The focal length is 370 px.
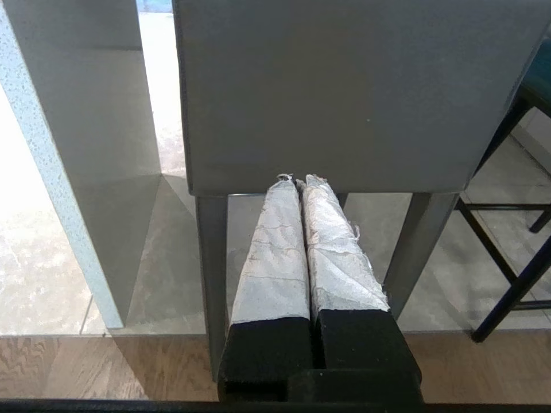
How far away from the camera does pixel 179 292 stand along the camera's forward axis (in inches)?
37.27

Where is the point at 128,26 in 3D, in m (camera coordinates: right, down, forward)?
(-0.340, -0.416, 0.853)

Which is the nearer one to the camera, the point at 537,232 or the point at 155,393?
the point at 155,393

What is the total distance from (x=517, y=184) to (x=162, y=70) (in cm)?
161.9

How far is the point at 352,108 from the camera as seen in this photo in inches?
16.02

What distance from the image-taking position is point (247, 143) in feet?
1.38

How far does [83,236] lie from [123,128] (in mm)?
304

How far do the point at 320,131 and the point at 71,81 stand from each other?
40.1 centimetres

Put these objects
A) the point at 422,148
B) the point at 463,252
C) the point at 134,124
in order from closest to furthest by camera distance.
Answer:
the point at 422,148
the point at 134,124
the point at 463,252

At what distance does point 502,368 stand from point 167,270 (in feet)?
2.80

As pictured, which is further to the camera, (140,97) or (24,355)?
(140,97)

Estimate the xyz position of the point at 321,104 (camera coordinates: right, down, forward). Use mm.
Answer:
(48, -108, 397)

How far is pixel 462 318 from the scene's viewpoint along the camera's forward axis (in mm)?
973

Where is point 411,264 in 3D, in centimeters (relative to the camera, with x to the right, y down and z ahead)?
(22.5, 9.5, 62.6)

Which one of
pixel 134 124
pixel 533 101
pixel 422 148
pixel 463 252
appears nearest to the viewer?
pixel 422 148

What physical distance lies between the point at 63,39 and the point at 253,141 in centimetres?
34.7

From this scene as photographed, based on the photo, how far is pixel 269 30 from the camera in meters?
0.34

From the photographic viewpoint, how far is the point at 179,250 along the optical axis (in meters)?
1.04

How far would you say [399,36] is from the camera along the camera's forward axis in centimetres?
35.9

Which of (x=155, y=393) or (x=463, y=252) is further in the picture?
(x=463, y=252)

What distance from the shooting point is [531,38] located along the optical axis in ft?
1.24

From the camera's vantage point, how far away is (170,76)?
178.6cm

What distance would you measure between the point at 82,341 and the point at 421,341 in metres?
0.80
